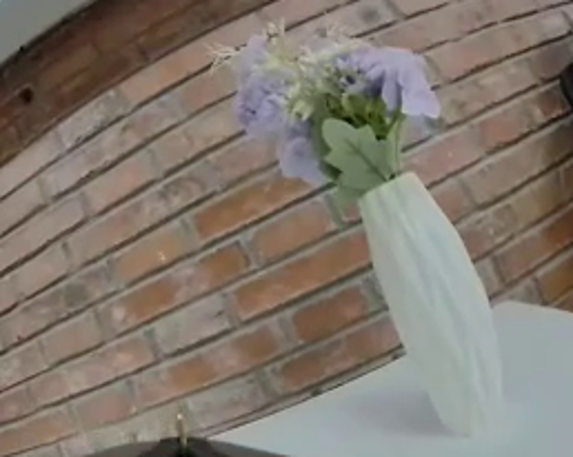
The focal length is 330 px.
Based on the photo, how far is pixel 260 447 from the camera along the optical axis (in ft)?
1.169

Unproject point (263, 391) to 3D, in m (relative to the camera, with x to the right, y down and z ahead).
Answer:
(-0.024, 0.224, 0.433)

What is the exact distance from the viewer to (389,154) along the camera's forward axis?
0.825ft

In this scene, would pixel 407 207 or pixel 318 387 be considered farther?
pixel 318 387

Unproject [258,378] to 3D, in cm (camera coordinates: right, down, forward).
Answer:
(-3.1, 20.4, 43.4)

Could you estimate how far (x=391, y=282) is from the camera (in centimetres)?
26.8

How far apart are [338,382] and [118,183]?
1.386 feet

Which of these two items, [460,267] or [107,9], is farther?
[107,9]

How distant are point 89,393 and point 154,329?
157 millimetres

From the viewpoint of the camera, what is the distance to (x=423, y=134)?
1.598 feet

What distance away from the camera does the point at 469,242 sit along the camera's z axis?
47.8cm

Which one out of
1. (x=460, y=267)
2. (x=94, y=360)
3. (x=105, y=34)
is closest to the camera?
(x=460, y=267)

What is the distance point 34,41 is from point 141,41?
0.213 metres

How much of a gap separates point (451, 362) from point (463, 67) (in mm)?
453

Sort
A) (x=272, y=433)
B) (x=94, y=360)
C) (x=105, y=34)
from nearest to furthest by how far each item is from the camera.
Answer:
(x=272, y=433) < (x=94, y=360) < (x=105, y=34)

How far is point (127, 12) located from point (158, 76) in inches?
5.69

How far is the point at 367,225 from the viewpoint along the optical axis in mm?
272

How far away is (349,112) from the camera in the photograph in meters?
0.230

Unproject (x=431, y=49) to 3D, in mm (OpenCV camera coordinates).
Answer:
(231, -270, 503)

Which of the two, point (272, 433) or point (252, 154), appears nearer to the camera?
point (272, 433)

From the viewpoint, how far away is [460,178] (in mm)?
486

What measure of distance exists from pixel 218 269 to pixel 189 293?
53mm

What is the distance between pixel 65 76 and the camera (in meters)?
0.453
